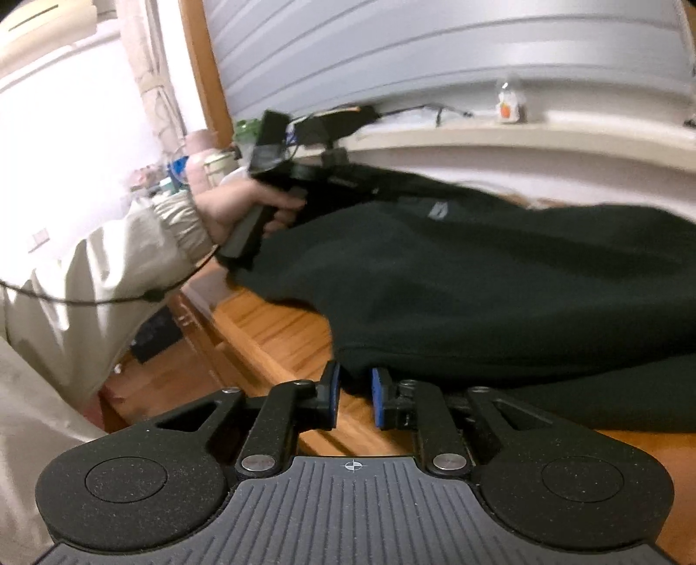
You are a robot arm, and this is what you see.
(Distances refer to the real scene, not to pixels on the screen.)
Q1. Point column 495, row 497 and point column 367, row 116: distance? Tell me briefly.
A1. About 71.2 centimetres, straight-line.

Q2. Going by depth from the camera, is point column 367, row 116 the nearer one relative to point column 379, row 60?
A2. no

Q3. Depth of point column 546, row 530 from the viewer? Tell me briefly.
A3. I'd estimate 3.5 centimetres.

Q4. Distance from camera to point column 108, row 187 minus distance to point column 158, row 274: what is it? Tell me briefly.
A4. By about 107.3 centimetres.

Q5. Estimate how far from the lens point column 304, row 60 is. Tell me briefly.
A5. 67.0 centimetres, roughly.

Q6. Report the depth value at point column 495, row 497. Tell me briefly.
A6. That's 4.6 centimetres.

